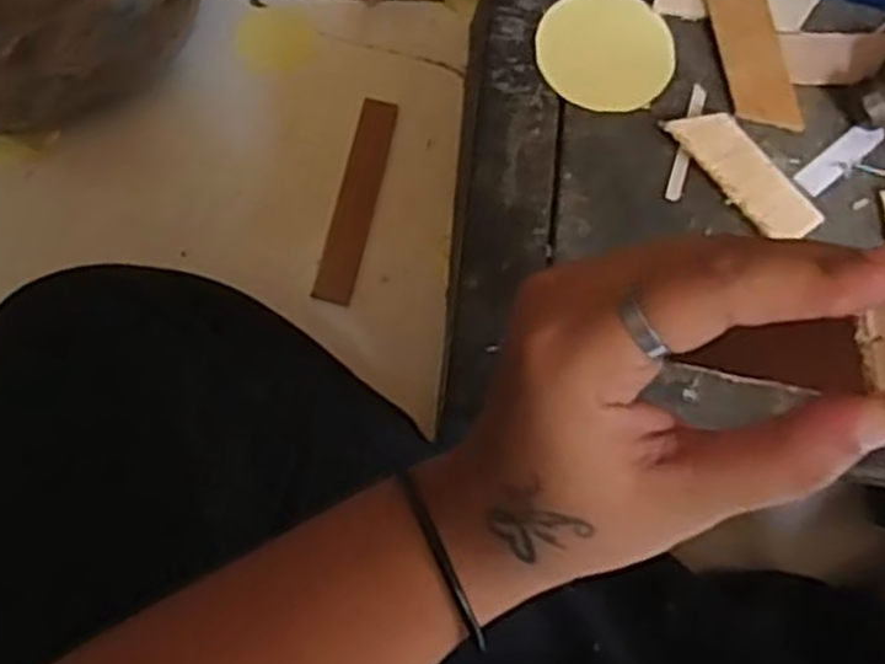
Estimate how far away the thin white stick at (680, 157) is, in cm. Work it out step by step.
Edge pixels: (700, 83), (670, 202)
Physical size ≈ 4.7 cm
Apparent size = √((700 − 670)² + (202 − 83)²) = 123 px
Focal length ≈ 910 px
Distance from the camera = focal length × physical size ÷ apparent size = 910 × 4.7 ÷ 123 = 34.8 cm
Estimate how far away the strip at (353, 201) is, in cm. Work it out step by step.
Edge pixels: (385, 100), (328, 304)
Physical size ≈ 13.1 cm
Apparent size = √((385 − 328)² + (304 − 100)²) = 212 px
Distance from the camera = focal length × physical size ÷ apparent size = 910 × 13.1 ÷ 212 = 56.2 cm
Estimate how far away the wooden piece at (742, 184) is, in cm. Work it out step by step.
Edge pixels: (691, 117), (802, 238)
Physical size ≈ 6.2 cm
Apparent size = √((802 − 691)² + (238 − 117)²) = 164 px
Distance from the camera = focal length × physical size ÷ apparent size = 910 × 6.2 ÷ 164 = 34.4 cm
